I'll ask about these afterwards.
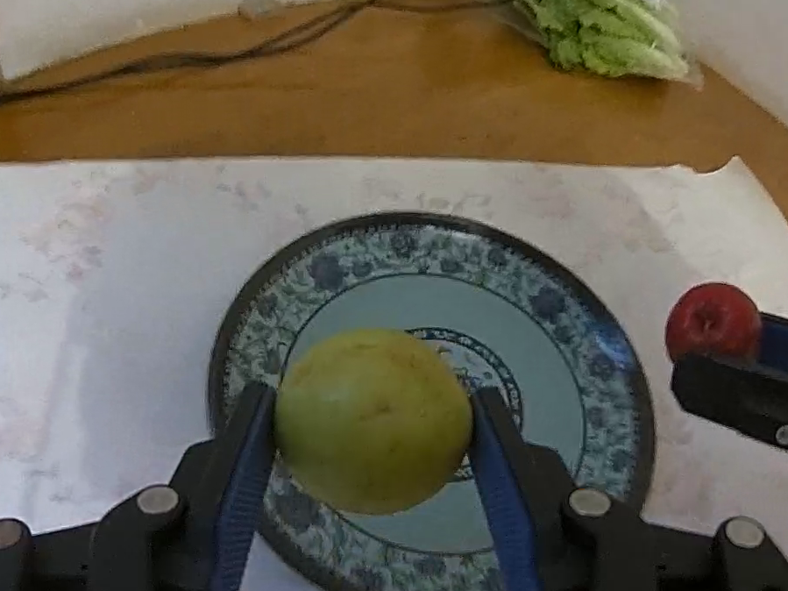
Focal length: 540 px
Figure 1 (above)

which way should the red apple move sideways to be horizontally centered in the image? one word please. left
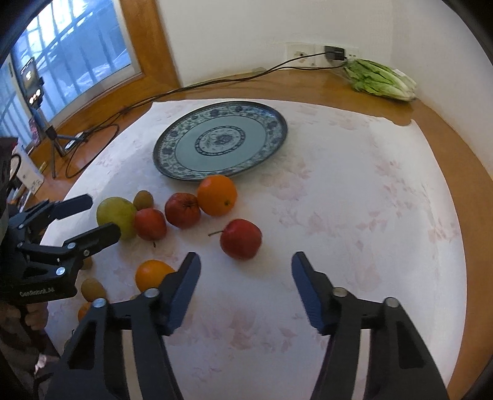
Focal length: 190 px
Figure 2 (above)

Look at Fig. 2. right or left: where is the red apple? left
